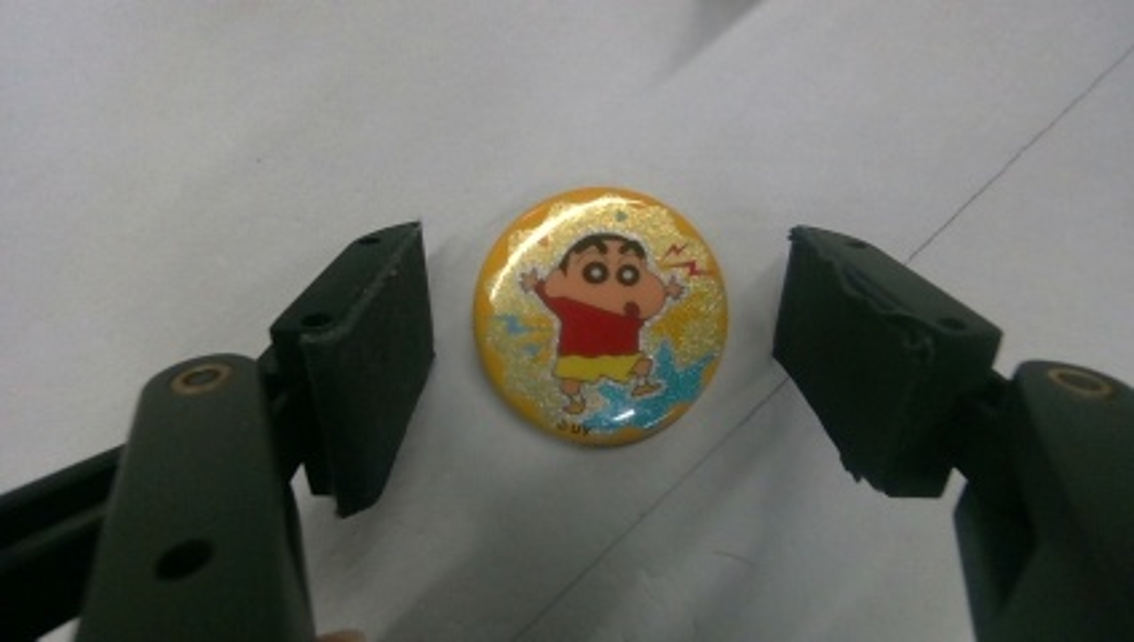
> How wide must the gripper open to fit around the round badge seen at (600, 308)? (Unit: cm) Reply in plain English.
Maybe 4.3 centimetres.
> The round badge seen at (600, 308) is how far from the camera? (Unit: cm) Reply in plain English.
The depth is 9.7 centimetres.
